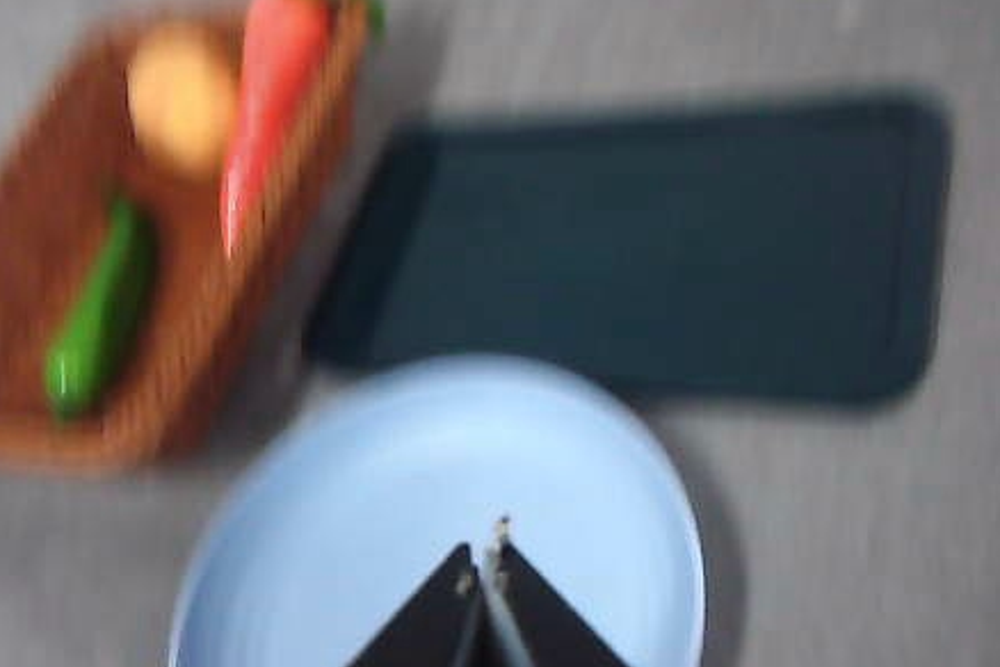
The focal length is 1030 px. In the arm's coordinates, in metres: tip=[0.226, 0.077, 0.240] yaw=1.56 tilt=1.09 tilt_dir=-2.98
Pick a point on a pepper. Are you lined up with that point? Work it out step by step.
Pepper: pixel (103, 311)
Spot straight below the gripper: below the picture
Offset right in the picture ≈ -0.246 m
Offset up in the picture ≈ 0.276 m
Picture right, in the arm's axes = (cos(yaw), sin(yaw)) = (cos(1.56), sin(1.56)) = (0.011, 1.000)
Picture up, in the arm's axes = (-sin(yaw), cos(yaw)) = (-1.000, 0.011)
Move = offset right * picture right + offset up * picture up = -0.246 * (0.011, 1.000) + 0.276 * (-1.000, 0.011) = (-0.279, -0.243) m
Goal = tip + move = (0.226, 0.077) + (-0.279, -0.243) = (-0.053, -0.166) m
Distance to move = sqrt((-0.279)^2 + (-0.243)^2) = 0.370 m
Lined up (within 0.02 m)? 0.370 >= 0.02, so no
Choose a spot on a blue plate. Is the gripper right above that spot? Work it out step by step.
Blue plate: pixel (332, 583)
Spot straight below the gripper: below the picture
Offset right in the picture ≈ -0.136 m
Offset up in the picture ≈ 0.141 m
Picture right, in the arm's axes = (cos(yaw), sin(yaw)) = (cos(1.56), sin(1.56)) = (0.011, 1.000)
Picture up, in the arm's axes = (-sin(yaw), cos(yaw)) = (-1.000, 0.011)
Move = offset right * picture right + offset up * picture up = -0.136 * (0.011, 1.000) + 0.141 * (-1.000, 0.011) = (-0.142, -0.134) m
Goal = tip + move = (0.226, 0.077) + (-0.142, -0.134) = (0.084, -0.057) m
Distance to move = sqrt((-0.142)^2 + (-0.134)^2) = 0.195 m
Lined up (within 0.02 m)? 0.195 >= 0.02, so no
